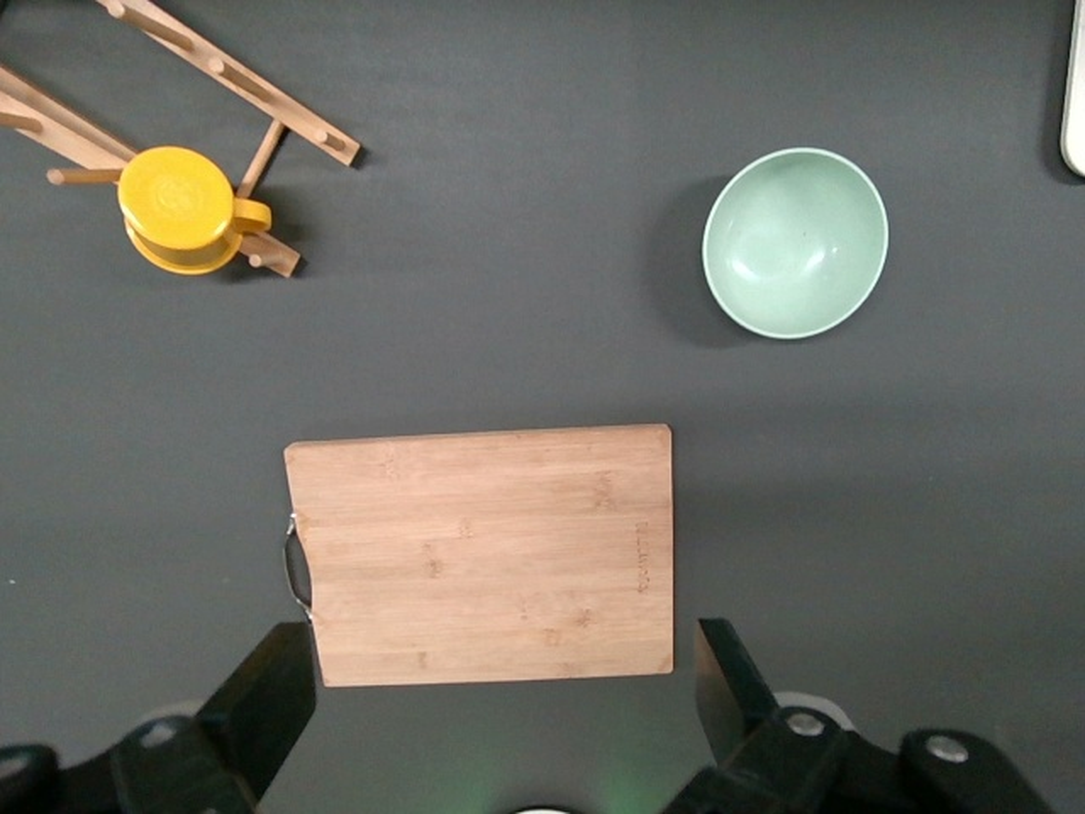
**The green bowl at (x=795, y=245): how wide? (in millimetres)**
135 mm

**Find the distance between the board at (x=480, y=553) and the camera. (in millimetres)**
581 mm

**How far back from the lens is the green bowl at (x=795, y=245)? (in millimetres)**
513 mm

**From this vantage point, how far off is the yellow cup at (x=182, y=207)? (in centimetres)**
42.4 cm

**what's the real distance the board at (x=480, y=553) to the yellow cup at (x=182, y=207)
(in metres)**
0.351 m

